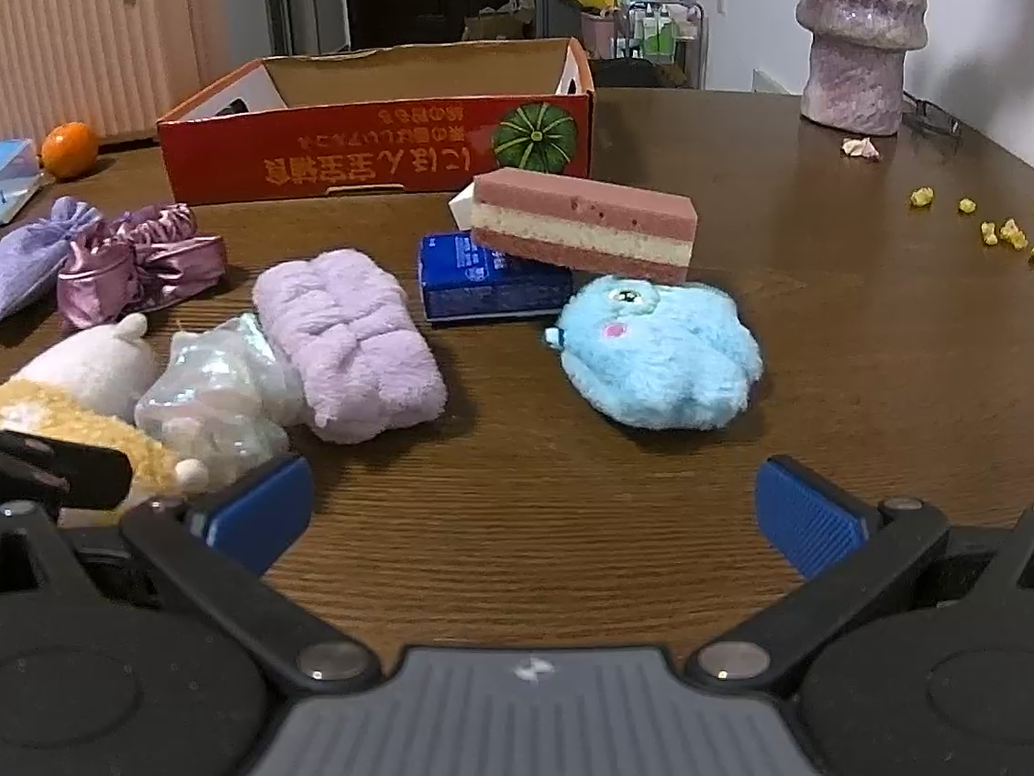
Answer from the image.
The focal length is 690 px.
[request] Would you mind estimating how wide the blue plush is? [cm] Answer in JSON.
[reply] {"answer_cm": 9.0}
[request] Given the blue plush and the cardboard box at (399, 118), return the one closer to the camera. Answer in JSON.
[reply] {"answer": "blue plush"}
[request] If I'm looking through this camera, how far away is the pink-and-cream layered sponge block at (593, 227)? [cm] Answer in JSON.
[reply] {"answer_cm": 29.7}
